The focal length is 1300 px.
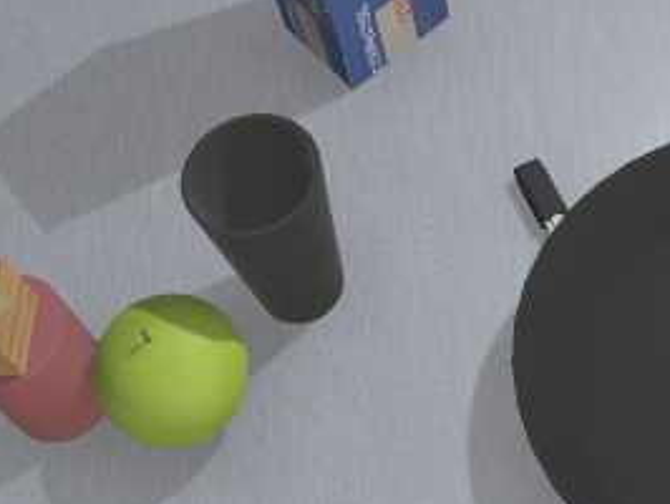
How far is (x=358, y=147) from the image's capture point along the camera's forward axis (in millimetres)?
723

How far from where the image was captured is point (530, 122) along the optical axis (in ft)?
2.326

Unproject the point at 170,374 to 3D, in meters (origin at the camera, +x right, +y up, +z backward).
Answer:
(-0.077, -0.057, -0.601)

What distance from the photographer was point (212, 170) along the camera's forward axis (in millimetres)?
620

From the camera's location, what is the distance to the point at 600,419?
2.021 ft

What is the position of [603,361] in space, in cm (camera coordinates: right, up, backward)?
(13.0, -5.3, -63.0)

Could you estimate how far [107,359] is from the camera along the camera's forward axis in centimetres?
61.3

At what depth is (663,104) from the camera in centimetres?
69.8

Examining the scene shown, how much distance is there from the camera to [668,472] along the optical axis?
59.8 cm

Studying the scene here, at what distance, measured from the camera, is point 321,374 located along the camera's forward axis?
0.660 metres

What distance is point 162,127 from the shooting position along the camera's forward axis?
75.6 cm
